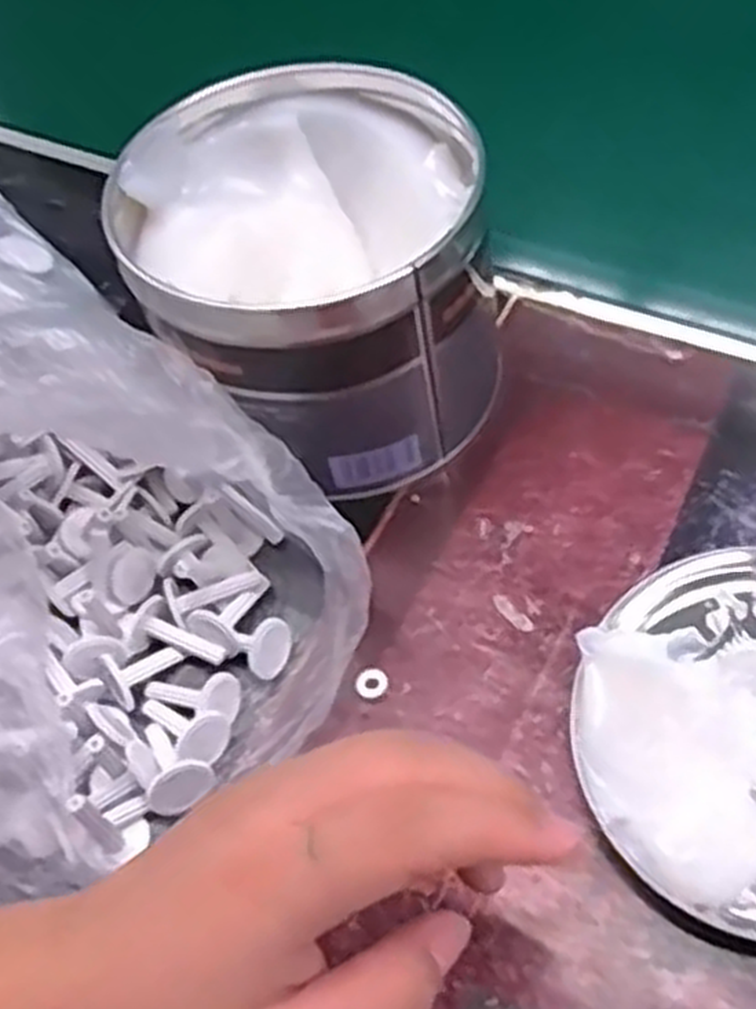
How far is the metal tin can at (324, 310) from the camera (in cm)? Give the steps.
Opposite edges: (332, 63), (335, 501)
Actual span ≈ 16.5 cm
Apparent span = √((335 − 332)² + (501 − 63)²) = 438 px
Focal length ≈ 1020 px
Depth = focal length × actual span ÷ apparent span = 1020 × 16.5 ÷ 438 = 38.4 cm
